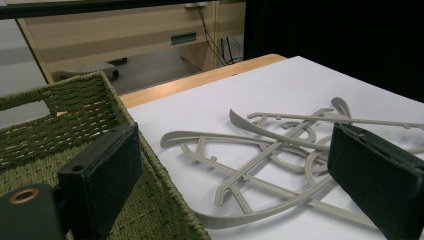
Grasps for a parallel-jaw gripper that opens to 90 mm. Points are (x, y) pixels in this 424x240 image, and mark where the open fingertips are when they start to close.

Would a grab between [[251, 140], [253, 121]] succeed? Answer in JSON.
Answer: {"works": true}

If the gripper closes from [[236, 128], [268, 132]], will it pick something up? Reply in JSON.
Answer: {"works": false, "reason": "slips"}

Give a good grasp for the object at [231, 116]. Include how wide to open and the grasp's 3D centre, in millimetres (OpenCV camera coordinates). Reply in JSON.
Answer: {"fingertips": [[266, 144], [271, 130]], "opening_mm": 45, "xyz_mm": [101, 31, 385]}

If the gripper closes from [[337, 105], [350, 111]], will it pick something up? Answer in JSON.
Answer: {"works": false, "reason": "slips"}

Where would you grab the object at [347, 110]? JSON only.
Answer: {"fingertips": [[331, 107], [353, 106]]}

